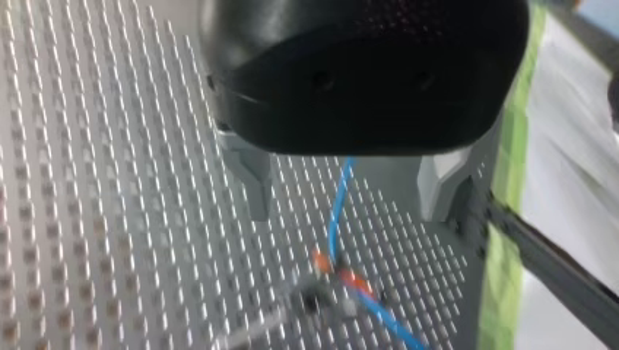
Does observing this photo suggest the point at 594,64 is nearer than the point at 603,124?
No

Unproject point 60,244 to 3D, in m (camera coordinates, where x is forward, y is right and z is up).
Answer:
(0.294, -0.168, -0.037)

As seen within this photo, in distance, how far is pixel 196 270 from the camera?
0.333 metres

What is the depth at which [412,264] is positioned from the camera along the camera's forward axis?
0.447m

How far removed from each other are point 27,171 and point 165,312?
0.135 meters

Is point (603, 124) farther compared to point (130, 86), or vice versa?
point (603, 124)

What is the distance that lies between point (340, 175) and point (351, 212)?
40 millimetres

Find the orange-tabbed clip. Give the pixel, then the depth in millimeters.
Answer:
[335,267], 398 millimeters

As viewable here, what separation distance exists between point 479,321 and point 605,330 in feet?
0.826

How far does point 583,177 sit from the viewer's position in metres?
0.730

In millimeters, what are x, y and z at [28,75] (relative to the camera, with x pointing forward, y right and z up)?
(330, -213, 85)

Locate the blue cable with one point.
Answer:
(336, 212)

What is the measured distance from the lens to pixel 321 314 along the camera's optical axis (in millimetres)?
370

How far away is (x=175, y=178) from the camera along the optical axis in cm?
35.7

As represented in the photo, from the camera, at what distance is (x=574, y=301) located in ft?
1.892

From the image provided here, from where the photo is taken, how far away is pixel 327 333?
365 millimetres

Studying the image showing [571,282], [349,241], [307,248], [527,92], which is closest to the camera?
[307,248]

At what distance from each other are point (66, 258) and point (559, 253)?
58.5 cm

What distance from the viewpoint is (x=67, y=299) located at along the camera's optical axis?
0.283 meters
